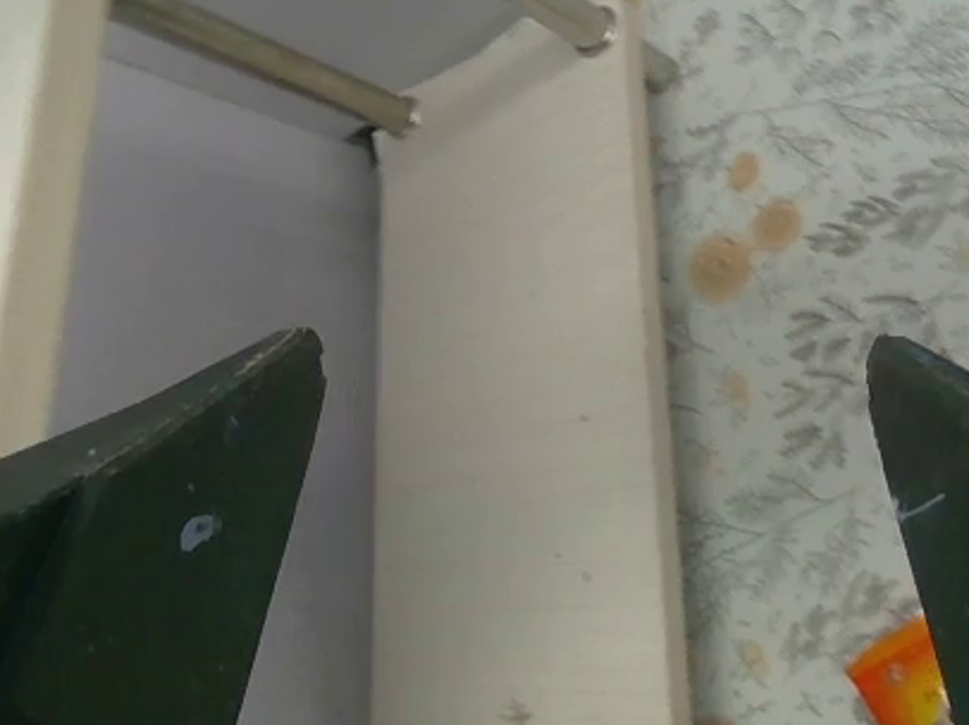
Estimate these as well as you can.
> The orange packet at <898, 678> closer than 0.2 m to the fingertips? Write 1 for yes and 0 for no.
0
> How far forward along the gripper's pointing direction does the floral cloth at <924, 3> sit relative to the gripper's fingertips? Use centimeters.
About 31.6 cm along the axis.
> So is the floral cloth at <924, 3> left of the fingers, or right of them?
The floral cloth at <924, 3>? right.
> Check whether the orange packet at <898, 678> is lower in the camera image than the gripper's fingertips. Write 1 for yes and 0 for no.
1.
